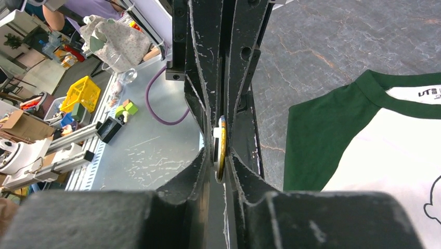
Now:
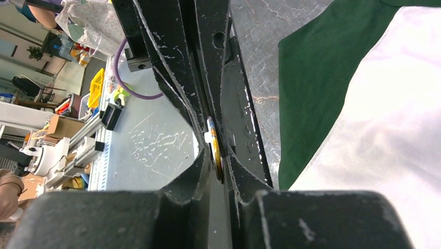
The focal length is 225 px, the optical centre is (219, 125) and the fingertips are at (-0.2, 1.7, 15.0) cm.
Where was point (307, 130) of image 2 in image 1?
[307, 182]
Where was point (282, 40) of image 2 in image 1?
[292, 106]
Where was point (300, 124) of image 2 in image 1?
[302, 176]
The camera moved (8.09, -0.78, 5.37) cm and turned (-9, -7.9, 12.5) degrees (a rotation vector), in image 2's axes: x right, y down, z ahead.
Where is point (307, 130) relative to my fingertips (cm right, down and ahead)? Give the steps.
Match in image 1: (307, 182)
Lens distortion: small
With the camera's turn undone = (307, 182) rotated by (9, 7.9, -12.5) degrees = (350, 124)
Parallax in x = 350 − 307 = 43 px
Pixels from centre = 350 − 219 = 131 px
Depth = (focal length × move right − pixels from centre × move ahead) / parallax = (225 × 8.09 − 131 × 5.37) / 43 = (1820.25 − 703.47) / 43 = 1116.78 / 43 = 26.0 cm
Right of the camera = (x − centre x) × depth / focal length = (307 − 219) × 26.0 / 225 = 10.2 cm
Down from the camera = (y − centre y) × depth / focal length = (130 − 125) × 26.0 / 225 = 0.6 cm
From the fingertips = (right, down, depth) − fingertips = (10.2, 0.6, 26.0) − (-0.2, 1.7, 15.0) = (10.4, -1.1, 11.0) cm
Is that point where the fingertips would close? no
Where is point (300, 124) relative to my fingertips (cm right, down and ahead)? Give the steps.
Match in image 1: (302, 176)
Lens distortion: small
With the camera's turn undone = (302, 176) rotated by (9, 7.9, -12.5) degrees = (343, 119)
Parallax in x = 343 − 300 = 43 px
Pixels from centre = 343 − 219 = 124 px
Depth = (focal length × move right − pixels from centre × move ahead) / parallax = (225 × 8.09 − 124 × 5.37) / 43 = (1820.25 − 665.88) / 43 = 1154.37 / 43 = 26.8 cm
Right of the camera = (x − centre x) × depth / focal length = (300 − 219) × 26.8 / 225 = 9.6 cm
Down from the camera = (y − centre y) × depth / focal length = (124 − 125) × 26.8 / 225 = -0.1 cm
From the fingertips = (right, down, depth) − fingertips = (9.6, -0.1, 26.8) − (-0.2, 1.7, 15.0) = (9.8, -1.8, 11.8) cm
Is that point where the fingertips would close? no
